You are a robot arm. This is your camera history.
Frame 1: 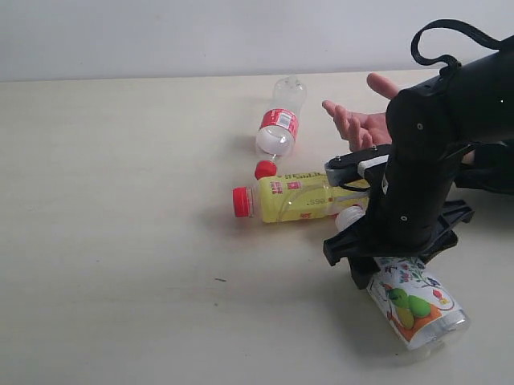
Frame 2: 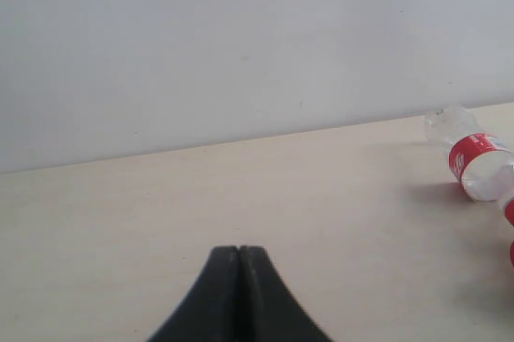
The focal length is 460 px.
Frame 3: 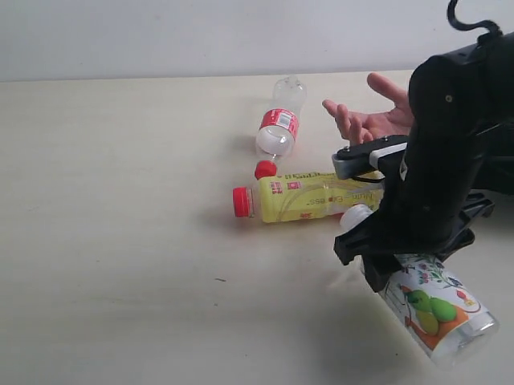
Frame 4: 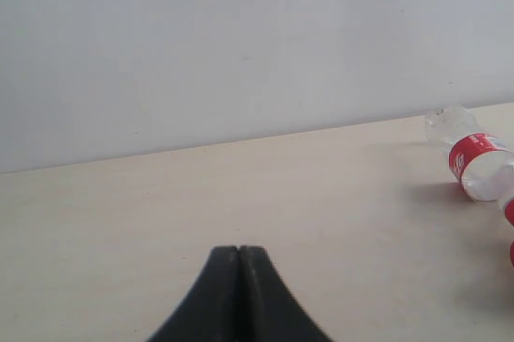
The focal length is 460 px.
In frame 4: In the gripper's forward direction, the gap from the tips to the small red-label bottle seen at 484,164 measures 34.9 cm.
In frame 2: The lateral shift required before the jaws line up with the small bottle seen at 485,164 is 25.3 cm to the right.
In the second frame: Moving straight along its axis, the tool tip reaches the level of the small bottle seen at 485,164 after 34.9 cm.
